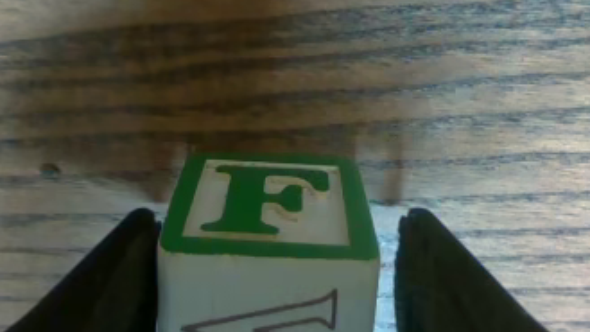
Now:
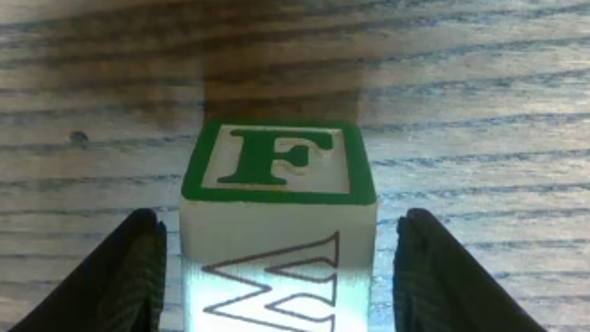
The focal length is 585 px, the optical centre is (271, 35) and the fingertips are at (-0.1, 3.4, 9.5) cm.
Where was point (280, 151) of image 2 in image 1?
[271, 192]
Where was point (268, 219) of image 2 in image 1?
[256, 274]
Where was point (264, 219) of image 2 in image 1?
[252, 274]
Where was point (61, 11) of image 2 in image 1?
[32, 31]
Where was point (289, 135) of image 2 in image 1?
[281, 173]
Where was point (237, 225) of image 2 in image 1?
[222, 280]
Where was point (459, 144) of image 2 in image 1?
[464, 183]
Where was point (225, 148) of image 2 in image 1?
[209, 187]
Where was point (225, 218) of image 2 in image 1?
[208, 272]
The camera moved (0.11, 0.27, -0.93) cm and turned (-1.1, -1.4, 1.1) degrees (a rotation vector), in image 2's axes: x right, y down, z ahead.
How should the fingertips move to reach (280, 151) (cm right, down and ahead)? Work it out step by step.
Same point in image 1: (271, 192)
Lens distortion: small
Without the rotation = (271, 192) rotated by (1.1, 1.4, -1.1) degrees = (288, 180)
Shift in y = 180 - 151 = 29 px
Pixels from centre = 180 - 35 = 145 px
Depth = (focal length * move down - pixels from centre * move ahead) / shift = (585 * 0.27 - 145 * (-0.93)) / 29 = (157.95 - (-134.85)) / 29 = 292.8 / 29 = 10.1 cm
Right of the camera = (x - centre x) * depth / focal length = (280 - 271) * 10.1 / 585 = 0.2 cm
Down from the camera = (y - centre y) * depth / focal length = (151 - 35) * 10.1 / 585 = 2.0 cm
Offset = (right, down, depth) - fingertips = (0.2, 2.0, 10.1) - (-0.1, 3.4, 9.5) = (0.3, -1.4, 0.6) cm
Between the fingers? maybe
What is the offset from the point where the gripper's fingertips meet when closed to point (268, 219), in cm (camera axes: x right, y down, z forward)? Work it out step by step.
Same point in image 1: (256, 274)
Lens distortion: small
Without the rotation = (256, 274) rotated by (1.1, 1.4, -1.1) degrees = (275, 261)
Shift in y = 261 - 219 = 42 px
Pixels from centre = 261 - 35 = 226 px
Depth = (focal length * move down - pixels from centre * move ahead) / shift = (585 * 0.27 - 226 * (-0.93)) / 42 = (157.95 - (-210.18)) / 42 = 368.13 / 42 = 8.8 cm
Right of the camera = (x - centre x) * depth / focal length = (268 - 271) * 8.8 / 585 = 0.0 cm
Down from the camera = (y - centre y) * depth / focal length = (219 - 35) * 8.8 / 585 = 2.8 cm
Offset = (right, down, depth) - fingertips = (0.0, 2.8, 8.8) - (-0.1, 3.4, 9.5) = (0.1, -0.6, -0.7) cm
Between the fingers? yes
